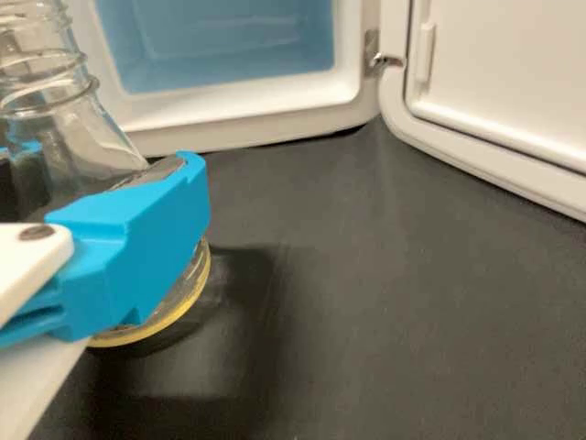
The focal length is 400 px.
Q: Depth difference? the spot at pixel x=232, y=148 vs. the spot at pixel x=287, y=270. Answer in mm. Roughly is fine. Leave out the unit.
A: 121
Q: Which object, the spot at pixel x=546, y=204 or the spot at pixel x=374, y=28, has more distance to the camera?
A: spot at pixel x=374, y=28
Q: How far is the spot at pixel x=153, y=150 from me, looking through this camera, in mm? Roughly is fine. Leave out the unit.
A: 325
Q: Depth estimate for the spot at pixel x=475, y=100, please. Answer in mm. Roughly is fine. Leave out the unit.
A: 243
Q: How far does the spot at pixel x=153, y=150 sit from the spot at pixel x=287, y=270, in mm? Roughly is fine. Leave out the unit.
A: 178
